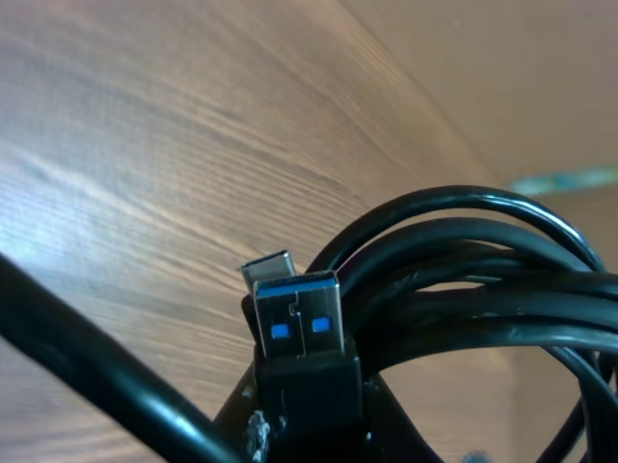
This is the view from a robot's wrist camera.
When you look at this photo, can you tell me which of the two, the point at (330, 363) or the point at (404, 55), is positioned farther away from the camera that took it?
The farther one is the point at (404, 55).

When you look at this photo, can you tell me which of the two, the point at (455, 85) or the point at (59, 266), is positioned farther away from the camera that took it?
The farther one is the point at (455, 85).

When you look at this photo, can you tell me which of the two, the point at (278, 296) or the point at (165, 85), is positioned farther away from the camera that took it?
The farther one is the point at (165, 85).

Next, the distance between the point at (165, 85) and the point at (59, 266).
It's about 17.6 centimeters.

